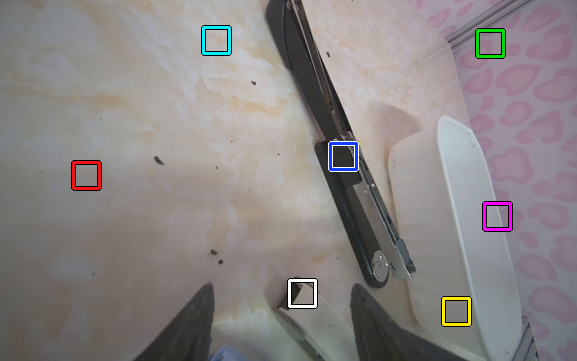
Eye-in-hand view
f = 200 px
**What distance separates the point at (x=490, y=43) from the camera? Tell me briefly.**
About 56.2 centimeters.

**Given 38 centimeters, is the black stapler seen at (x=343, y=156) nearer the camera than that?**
yes

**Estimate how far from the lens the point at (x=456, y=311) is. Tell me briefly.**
Its depth is about 19.1 centimeters.

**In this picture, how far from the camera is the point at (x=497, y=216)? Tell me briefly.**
It's about 28.0 centimeters away.

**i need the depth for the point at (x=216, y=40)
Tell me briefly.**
Its depth is about 16.3 centimeters.

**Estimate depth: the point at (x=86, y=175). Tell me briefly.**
It's 10.5 centimeters away.

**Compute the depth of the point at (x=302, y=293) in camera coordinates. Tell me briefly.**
The point at (x=302, y=293) sits about 13.4 centimeters away.

